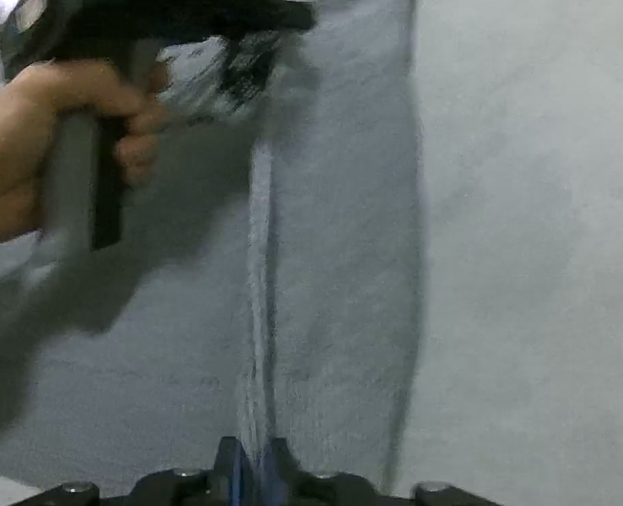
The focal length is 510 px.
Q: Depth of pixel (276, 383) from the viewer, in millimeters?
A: 180 millimeters
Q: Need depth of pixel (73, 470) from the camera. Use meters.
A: 0.18 meters
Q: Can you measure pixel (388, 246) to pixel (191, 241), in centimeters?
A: 9 centimeters
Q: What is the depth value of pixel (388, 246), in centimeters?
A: 21 centimeters
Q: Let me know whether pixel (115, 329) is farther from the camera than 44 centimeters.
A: Nope
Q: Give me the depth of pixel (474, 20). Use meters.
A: 0.30 meters
